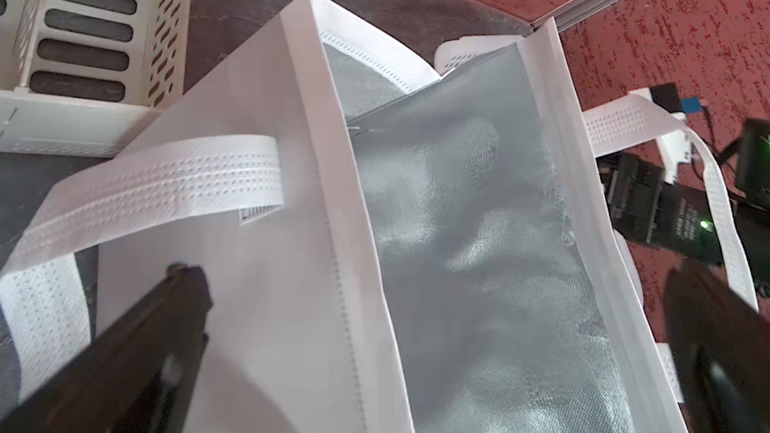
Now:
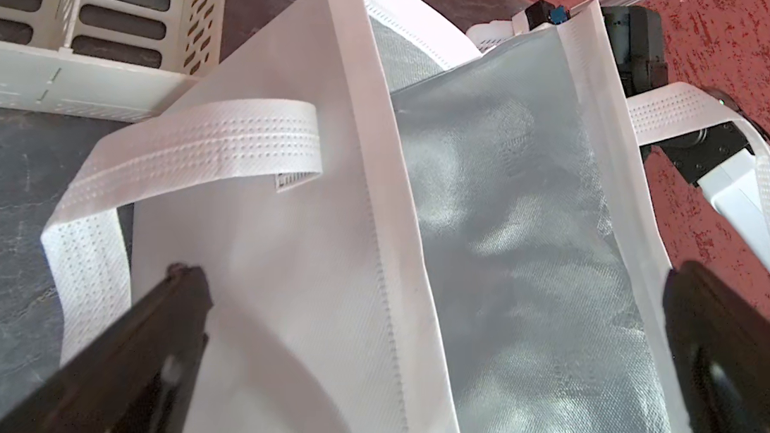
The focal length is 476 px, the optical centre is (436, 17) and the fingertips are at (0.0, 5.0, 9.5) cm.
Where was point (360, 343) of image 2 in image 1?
[324, 372]
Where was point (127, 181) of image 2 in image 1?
[82, 226]
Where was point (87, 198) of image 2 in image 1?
[42, 245]
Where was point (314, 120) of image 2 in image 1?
[275, 153]
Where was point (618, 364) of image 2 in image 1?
[585, 372]
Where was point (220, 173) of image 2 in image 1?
[177, 213]
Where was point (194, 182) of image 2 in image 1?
[152, 223]
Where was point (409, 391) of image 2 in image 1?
[371, 417]
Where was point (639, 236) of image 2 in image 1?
[598, 246]
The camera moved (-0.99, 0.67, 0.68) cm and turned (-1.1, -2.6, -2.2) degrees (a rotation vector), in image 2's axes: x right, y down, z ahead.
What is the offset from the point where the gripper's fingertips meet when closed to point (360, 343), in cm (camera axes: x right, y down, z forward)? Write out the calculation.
In image 1: (324, 372)
Lens distortion: small
Without the rotation = (324, 372) rotated by (1.1, 2.6, 2.2) degrees = (335, 350)
Shift in x = 335 - 360 = -25 px
Pixels from centre = 335 - 436 = -101 px
Depth = (focal length * move right - pixels from centre * move ahead) / shift = (476 * (-0.99) - (-101) * 0.68) / (-25) = (-471.24 - (-68.68)) / (-25) = -402.56 / (-25) = 16.1 cm
Right of the camera ~ -2.6 cm
Down from the camera ~ 10.3 cm
Offset = (right, down, depth) - fingertips = (-2.6, 10.3, 16.1) - (0.0, 5.0, 9.5) = (-2.6, 5.3, 6.6) cm
Would the fingertips close on that exact spot? no
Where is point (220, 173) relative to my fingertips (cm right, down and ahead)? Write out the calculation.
In image 1: (177, 213)
Lens distortion: small
Without the rotation = (177, 213) rotated by (1.1, 2.6, 2.2) degrees = (199, 189)
Shift in x = 199 - 220 = -21 px
Pixels from centre = 199 - 436 = -237 px
Depth = (focal length * move right - pixels from centre * move ahead) / shift = (476 * (-0.99) - (-237) * 0.68) / (-21) = (-471.24 - (-161.16)) / (-21) = -310.08 / (-21) = 14.8 cm
Right of the camera ~ -6.7 cm
Down from the camera ~ 4.6 cm
Offset = (right, down, depth) - fingertips = (-6.7, 4.6, 14.8) - (0.0, 5.0, 9.5) = (-6.7, -0.4, 5.3) cm
Would the fingertips close on that exact spot? no
